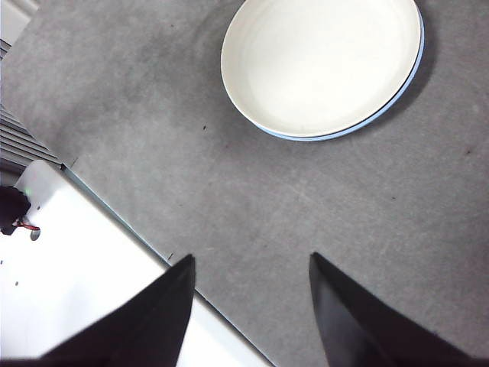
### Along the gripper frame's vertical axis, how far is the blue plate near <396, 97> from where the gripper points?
up 1.2 inches

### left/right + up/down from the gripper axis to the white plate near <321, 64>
right 3.0 inches, up 2.2 inches

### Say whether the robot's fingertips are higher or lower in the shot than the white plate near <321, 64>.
lower

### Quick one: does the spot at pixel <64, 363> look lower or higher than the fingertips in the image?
lower

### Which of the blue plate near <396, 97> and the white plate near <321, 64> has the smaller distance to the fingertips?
the blue plate

